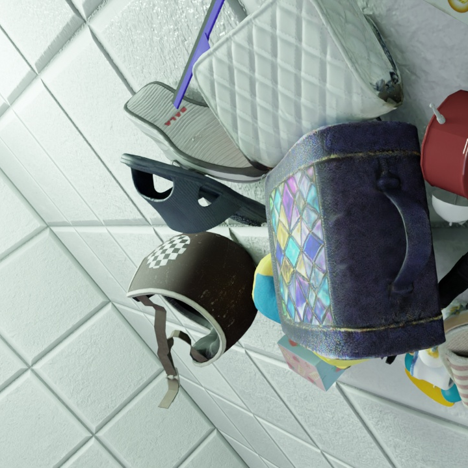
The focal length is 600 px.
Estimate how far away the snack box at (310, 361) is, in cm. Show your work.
Edges: (277, 341), (339, 377)
Actual size across the view ~ 12.2 cm
Size in the image = sqrt((339 - 277)**2 + (377 - 341)**2) = 72 px
Distance from the camera = focal length * actual size / size in the image = 600 * 12.2 / 72 = 101.7 cm
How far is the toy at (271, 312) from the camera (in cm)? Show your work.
Edges: (255, 267), (346, 368)
Actual size across the view ~ 19.8 cm
Size in the image = sqrt((346 - 255)**2 + (368 - 267)**2) = 136 px
Distance from the camera = focal length * actual size / size in the image = 600 * 19.8 / 136 = 87.4 cm
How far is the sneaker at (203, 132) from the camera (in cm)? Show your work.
Edges: (146, 84), (244, 183)
Actual size across the view ~ 19.7 cm
Size in the image = sqrt((244 - 146)**2 + (183 - 84)**2) = 139 px
Distance from the camera = focal length * actual size / size in the image = 600 * 19.7 / 139 = 85.0 cm
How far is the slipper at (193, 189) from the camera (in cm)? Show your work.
Edges: (132, 180), (266, 221)
Actual size across the view ~ 19.3 cm
Size in the image = sqrt((266 - 132)**2 + (221 - 180)**2) = 140 px
Distance from the camera = focal length * actual size / size in the image = 600 * 19.3 / 140 = 82.7 cm
